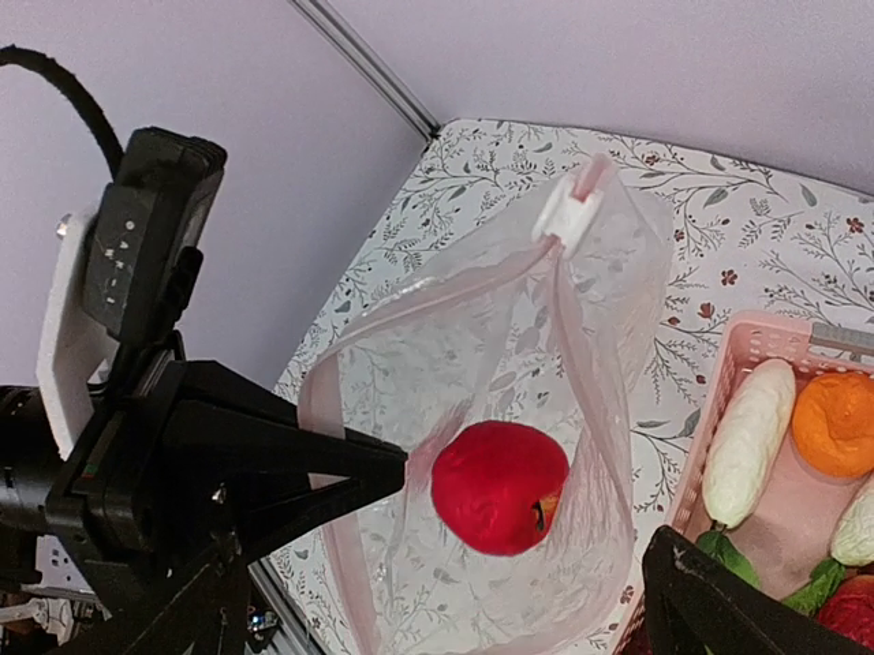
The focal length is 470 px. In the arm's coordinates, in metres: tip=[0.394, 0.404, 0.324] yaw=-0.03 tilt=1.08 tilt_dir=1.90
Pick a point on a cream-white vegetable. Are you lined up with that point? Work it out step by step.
Cream-white vegetable: at (751, 430)
Where the gripper would land if lowered vertically: (657, 550)
Gap right in the picture ≈ 0.089 m
Gap up in the picture ≈ 0.068 m
Picture right, in the arm's axes = (cos(yaw), sin(yaw)) = (cos(-0.03), sin(-0.03)) = (1.000, -0.030)
Picture up, in the arm's axes = (-sin(yaw), cos(yaw)) = (0.030, 1.000)
Move = gap right · picture right + gap up · picture up = 0.089 · (1.000, -0.030) + 0.068 · (0.030, 1.000) = (0.091, 0.065) m
Target = tip + move = (0.394, 0.404) + (0.091, 0.065) = (0.485, 0.469) m
Length of the move = √(0.091² + 0.065²) = 0.112 m
Lined up (within 0.02 m)? 0.112 ≥ 0.02, so no
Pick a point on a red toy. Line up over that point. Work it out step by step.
Red toy: at (499, 476)
Where the gripper would land if lowered vertically: (657, 550)
Gap right in the picture ≈ -0.041 m
Gap up in the picture ≈ 0.044 m
Picture right, in the arm's axes = (cos(yaw), sin(yaw)) = (cos(-0.03), sin(-0.03)) = (1.000, -0.030)
Picture up, in the arm's axes = (-sin(yaw), cos(yaw)) = (0.030, 1.000)
Move = gap right · picture right + gap up · picture up = -0.041 · (1.000, -0.030) + 0.044 · (0.030, 1.000) = (-0.040, 0.045) m
Target = tip + move = (0.394, 0.404) + (-0.040, 0.045) = (0.354, 0.449) m
Length of the move = √((-0.040)² + 0.045²) = 0.060 m
Lined up before moving (within 0.02 m)? 0.060 ≥ 0.02, so no
